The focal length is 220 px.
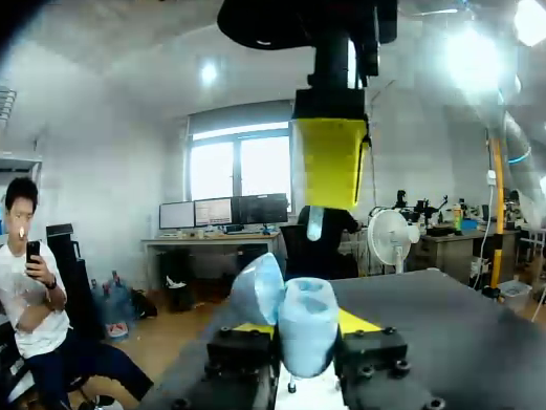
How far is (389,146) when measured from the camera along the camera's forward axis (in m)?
2.611

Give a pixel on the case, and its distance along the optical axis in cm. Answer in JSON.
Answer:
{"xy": [307, 321], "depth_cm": 7.9}

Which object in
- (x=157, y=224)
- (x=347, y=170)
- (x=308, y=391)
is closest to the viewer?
(x=347, y=170)

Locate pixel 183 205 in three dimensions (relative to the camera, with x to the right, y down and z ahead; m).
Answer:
(-1.167, -0.020, 2.721)

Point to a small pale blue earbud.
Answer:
[315, 223]

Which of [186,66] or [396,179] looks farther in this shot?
[396,179]

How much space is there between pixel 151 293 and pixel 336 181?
3.079m

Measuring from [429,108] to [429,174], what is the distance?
1.047 metres

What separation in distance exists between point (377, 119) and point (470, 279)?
2.348m

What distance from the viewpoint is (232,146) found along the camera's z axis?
3.183m

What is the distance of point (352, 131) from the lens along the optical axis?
0.074m

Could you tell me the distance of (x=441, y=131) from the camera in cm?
239.2

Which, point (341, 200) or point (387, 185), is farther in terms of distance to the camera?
point (387, 185)

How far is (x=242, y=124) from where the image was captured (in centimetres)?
305.9

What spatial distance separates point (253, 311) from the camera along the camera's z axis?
0.287ft

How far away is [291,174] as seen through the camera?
3002 millimetres

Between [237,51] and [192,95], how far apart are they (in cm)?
98.0

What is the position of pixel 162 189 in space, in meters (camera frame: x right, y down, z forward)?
(-1.629, -0.261, 2.967)

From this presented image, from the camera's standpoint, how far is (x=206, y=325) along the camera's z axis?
406 millimetres
